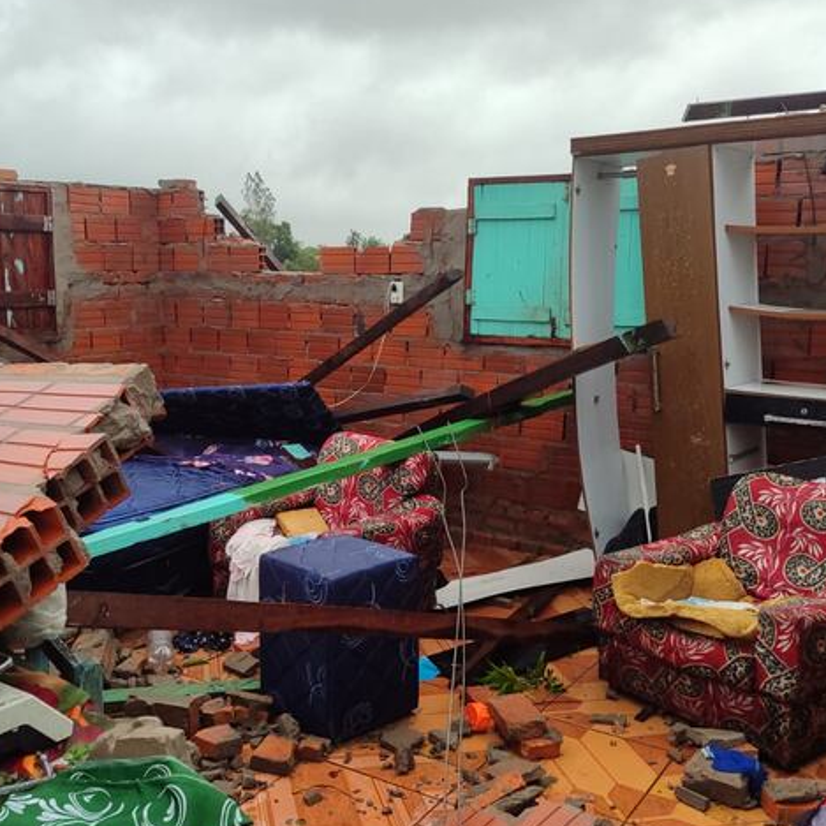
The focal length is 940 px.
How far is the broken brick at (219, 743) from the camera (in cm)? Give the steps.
Edge pixels: (191, 740), (242, 740)
True size ≈ 18.9 cm
Size in pixels = 242 - 191 = 51 px
Depth = focal length × true size / size in pixels = 940 × 18.9 / 51 = 348.4 cm
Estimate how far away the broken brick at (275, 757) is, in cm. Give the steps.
Edge pixels: (250, 755), (295, 755)
True size ≈ 16.6 cm
Size in pixels = 295 - 250 = 45 px
Depth = focal length × true size / size in pixels = 940 × 16.6 / 45 = 346.8 cm
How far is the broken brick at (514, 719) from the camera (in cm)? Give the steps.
Edge pixels: (501, 694), (517, 744)
True size ≈ 20.4 cm
Size in pixels = √((517 - 501)² + (744 - 694)²) = 52 px
Depth = focal length × true size / size in pixels = 940 × 20.4 / 52 = 368.8 cm
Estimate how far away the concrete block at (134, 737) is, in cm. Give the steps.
Edge pixels: (91, 747), (194, 752)
True size ≈ 21.7 cm
Size in pixels = √((194 - 91)² + (752 - 747)²) = 103 px
Depth = focal length × true size / size in pixels = 940 × 21.7 / 103 = 198.0 cm
